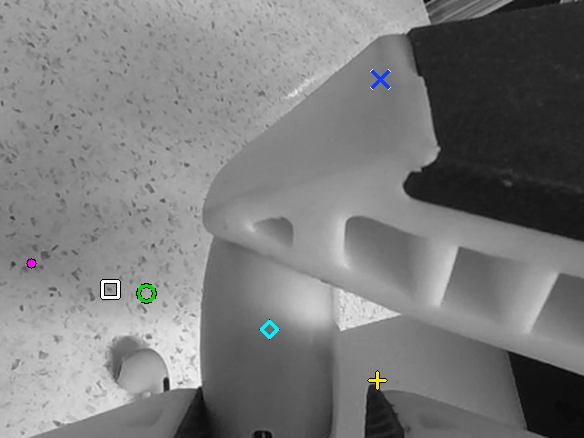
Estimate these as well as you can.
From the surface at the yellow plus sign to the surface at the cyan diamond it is 4.9 centimeters.
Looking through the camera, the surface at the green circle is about 21.6 centimeters away.
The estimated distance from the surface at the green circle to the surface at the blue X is 16.4 centimeters.
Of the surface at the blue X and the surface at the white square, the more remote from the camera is the surface at the white square.
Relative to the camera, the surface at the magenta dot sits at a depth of 18.2 centimeters.
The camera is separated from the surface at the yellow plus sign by 12.1 centimeters.
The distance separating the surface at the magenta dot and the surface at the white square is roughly 3.1 centimeters.
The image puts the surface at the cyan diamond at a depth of 8.2 centimeters.
